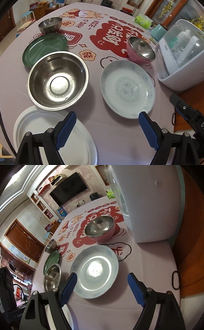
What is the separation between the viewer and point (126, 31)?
0.433 meters

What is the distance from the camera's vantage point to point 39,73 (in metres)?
0.187

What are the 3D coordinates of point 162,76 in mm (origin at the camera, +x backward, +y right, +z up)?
(-289, 237, 30)

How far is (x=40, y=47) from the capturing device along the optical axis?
25.0cm

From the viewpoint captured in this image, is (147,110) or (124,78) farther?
(124,78)

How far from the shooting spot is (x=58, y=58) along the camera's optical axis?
8.36 inches

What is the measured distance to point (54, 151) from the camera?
0.045 metres

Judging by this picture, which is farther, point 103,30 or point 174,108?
point 103,30

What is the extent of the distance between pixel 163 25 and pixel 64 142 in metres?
0.773

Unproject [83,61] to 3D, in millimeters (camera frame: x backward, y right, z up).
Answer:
(-205, -44, 50)

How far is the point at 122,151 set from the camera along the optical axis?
172 mm

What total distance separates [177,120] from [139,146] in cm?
21.9

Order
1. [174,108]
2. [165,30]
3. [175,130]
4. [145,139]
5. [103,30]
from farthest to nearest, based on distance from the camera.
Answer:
[165,30]
[103,30]
[174,108]
[175,130]
[145,139]

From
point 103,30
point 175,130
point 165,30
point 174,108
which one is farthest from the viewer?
point 165,30

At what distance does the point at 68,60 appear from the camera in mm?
215

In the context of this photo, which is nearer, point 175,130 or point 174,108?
point 175,130

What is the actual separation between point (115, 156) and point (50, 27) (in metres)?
0.475

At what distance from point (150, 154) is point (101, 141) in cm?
17.6

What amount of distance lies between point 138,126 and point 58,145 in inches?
8.75

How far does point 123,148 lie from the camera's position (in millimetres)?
177

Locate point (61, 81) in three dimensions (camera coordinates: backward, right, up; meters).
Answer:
(-0.222, -0.111, 0.006)

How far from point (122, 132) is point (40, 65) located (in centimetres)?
27.6

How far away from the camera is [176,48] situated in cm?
26.4
